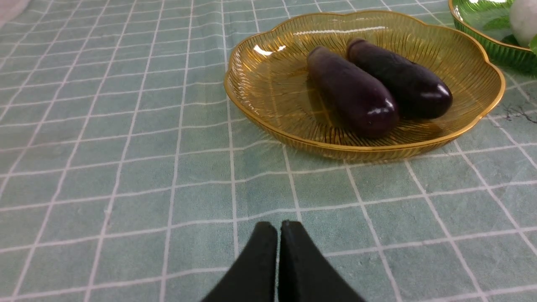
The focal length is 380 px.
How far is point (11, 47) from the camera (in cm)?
52.7
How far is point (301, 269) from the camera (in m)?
0.09
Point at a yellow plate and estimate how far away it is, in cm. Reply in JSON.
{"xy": [268, 79], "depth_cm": 41.1}
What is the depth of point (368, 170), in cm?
30.6
